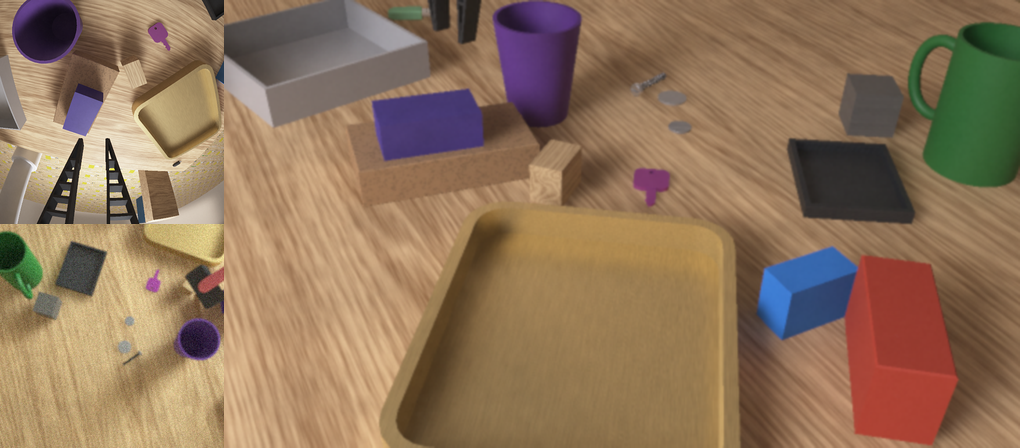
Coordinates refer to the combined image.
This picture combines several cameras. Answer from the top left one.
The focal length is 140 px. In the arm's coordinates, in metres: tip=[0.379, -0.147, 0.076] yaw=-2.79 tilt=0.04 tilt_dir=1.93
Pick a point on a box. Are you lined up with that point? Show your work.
Box: pixel (86, 76)
Where the gripper would land: (96, 109)
Error right in the image ≈ -0.014 m
Error up in the image ≈ 0.038 m
Image right, in the arm's axes = (cos(yaw), sin(yaw)) = (cos(-2.79), sin(-2.79)) = (-0.939, -0.344)
Image up, in the arm's axes = (-sin(yaw), cos(yaw)) = (0.344, -0.939)
Move = error right · image right + error up · image up = -0.014 · (-0.939, -0.344) + 0.038 · (0.344, -0.939) = (0.026, -0.031) m
Target = tip + move = (0.379, -0.147) + (0.026, -0.031) = (0.405, -0.178) m
Length of the move = √(0.026² + (-0.031)²) = 0.040 m
Lined up (within 0.02 m)? 0.040 ≥ 0.02, so no
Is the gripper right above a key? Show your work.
Key: pixel (159, 34)
Where the gripper would land: (96, 109)
Error right in the image ≈ 0.095 m
Error up in the image ≈ 0.098 m
Image right, in the arm's axes = (cos(yaw), sin(yaw)) = (cos(-2.79), sin(-2.79)) = (-0.939, -0.344)
Image up, in the arm's axes = (-sin(yaw), cos(yaw)) = (0.344, -0.939)
Move = error right · image right + error up · image up = 0.095 · (-0.939, -0.344) + 0.098 · (0.344, -0.939) = (-0.055, -0.125) m
Target = tip + move = (0.379, -0.147) + (-0.055, -0.125) = (0.324, -0.272) m
Length of the move = √((-0.055)² + (-0.125)²) = 0.137 m
Lined up (within 0.02 m)? 0.137 ≥ 0.02, so no
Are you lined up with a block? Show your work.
Block: pixel (83, 109)
Where the gripper would land: (96, 109)
Error right in the image ≈ -0.018 m
Error up in the image ≈ 0.000 m
Image right, in the arm's axes = (cos(yaw), sin(yaw)) = (cos(-2.79), sin(-2.79)) = (-0.939, -0.344)
Image up, in the arm's axes = (-sin(yaw), cos(yaw)) = (0.344, -0.939)
Move = error right · image right + error up · image up = -0.018 · (-0.939, -0.344) + 0.000 · (0.344, -0.939) = (0.017, 0.006) m
Target = tip + move = (0.379, -0.147) + (0.017, 0.006) = (0.396, -0.141) m
Length of the move = √(0.017² + 0.006²) = 0.018 m
Lined up (within 0.02 m)? 0.018 < 0.02, so yes
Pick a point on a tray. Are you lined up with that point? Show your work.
Tray: pixel (180, 110)
Where the gripper would land: (96, 109)
Error right in the image ≈ 0.167 m
Error up in the image ≈ -0.041 m
Image right, in the arm's axes = (cos(yaw), sin(yaw)) = (cos(-2.79), sin(-2.79)) = (-0.939, -0.344)
Image up, in the arm's axes = (-sin(yaw), cos(yaw)) = (0.344, -0.939)
Move = error right · image right + error up · image up = 0.167 · (-0.939, -0.344) + (-0.041) · (0.344, -0.939) = (-0.171, -0.019) m
Target = tip + move = (0.379, -0.147) + (-0.171, -0.019) = (0.208, -0.166) m
Length of the move = √((-0.171)² + (-0.019)²) = 0.172 m
Lined up (within 0.02 m)? 0.172 ≥ 0.02, so no
